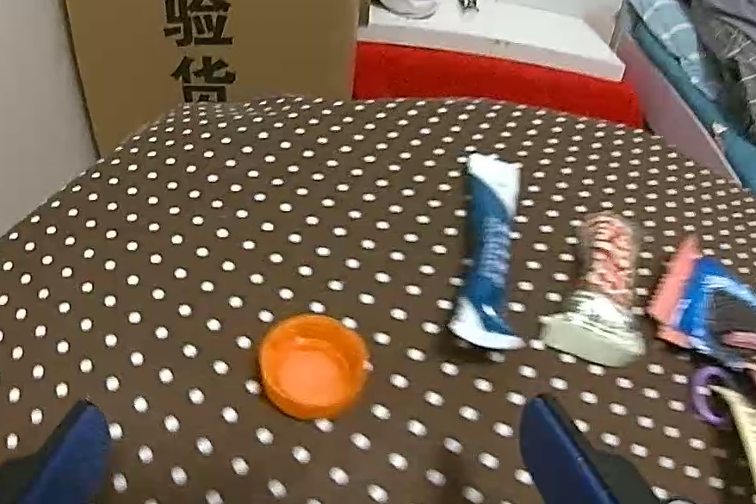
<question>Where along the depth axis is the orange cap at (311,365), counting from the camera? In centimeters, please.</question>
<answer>About 15.8 centimeters.</answer>
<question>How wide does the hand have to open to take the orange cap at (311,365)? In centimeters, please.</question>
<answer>3.3 centimeters</answer>
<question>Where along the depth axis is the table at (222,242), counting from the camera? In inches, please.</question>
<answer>The camera is 7.8 inches from the table at (222,242).</answer>
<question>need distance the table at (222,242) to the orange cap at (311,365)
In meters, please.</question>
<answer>roughly 0.064 meters</answer>
